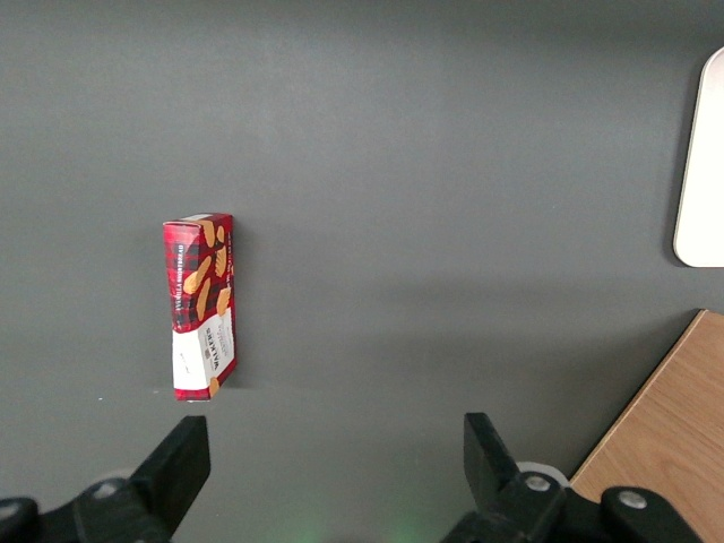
A straight line from the surface at column 506, row 195 to the surface at column 582, row 268 would be 0.139 m long.
The estimated distance from the surface at column 618, row 341 to the surface at column 413, row 401 is 0.283 m.
A string stretched from the surface at column 660, row 471 to the surface at column 603, row 448 would measure 0.082 m.
Along the camera's viewing axis, the surface at column 649, row 417 is 0.544 m out.
The camera is separated from the surface at column 603, row 448 by 0.579 m.
The z-distance from the camera to the surface at column 582, row 268 is 0.555 m.
The distance between the lens and the surface at column 660, row 471 is 0.499 m.
